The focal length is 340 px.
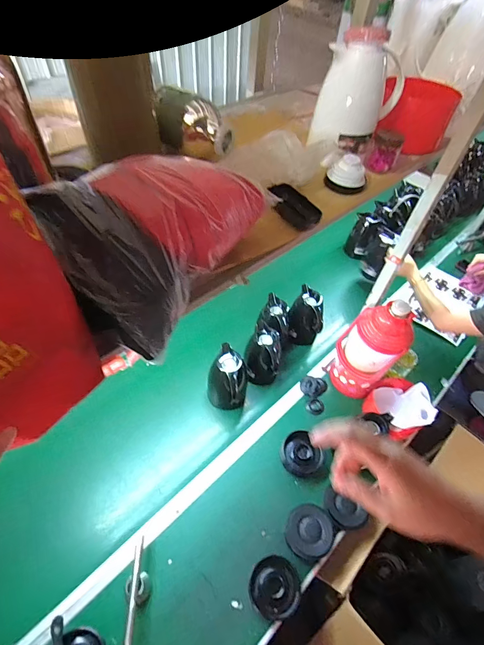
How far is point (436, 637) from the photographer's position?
100.1 cm

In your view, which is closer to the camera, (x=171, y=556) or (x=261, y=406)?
(x=171, y=556)

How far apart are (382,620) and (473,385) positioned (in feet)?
2.901

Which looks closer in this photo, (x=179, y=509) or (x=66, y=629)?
(x=66, y=629)

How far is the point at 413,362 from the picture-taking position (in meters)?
1.124

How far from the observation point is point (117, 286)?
1.056 feet

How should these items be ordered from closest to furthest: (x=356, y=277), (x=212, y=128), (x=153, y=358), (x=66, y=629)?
(x=153, y=358), (x=212, y=128), (x=66, y=629), (x=356, y=277)

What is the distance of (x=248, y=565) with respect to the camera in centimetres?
84.8

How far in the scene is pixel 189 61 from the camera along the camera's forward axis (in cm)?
89.5

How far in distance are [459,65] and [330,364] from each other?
2.916 ft

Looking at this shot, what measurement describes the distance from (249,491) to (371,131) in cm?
93.6

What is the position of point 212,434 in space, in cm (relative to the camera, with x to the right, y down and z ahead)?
(-9.5, 35.7, 107.7)

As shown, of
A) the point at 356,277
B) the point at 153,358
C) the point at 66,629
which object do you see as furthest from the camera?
the point at 356,277

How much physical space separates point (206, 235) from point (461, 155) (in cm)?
61.3

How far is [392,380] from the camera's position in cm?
117.3

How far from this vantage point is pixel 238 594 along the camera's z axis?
811 mm

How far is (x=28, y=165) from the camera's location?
42.4 cm

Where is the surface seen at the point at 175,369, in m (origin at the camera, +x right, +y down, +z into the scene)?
(-0.223, 0.159, 1.140)

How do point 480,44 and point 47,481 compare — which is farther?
point 47,481

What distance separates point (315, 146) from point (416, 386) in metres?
0.832

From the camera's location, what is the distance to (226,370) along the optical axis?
1000 millimetres

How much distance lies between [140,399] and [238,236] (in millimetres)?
793

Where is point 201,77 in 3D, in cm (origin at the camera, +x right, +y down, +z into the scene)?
(-11.8, -70.6, 97.6)
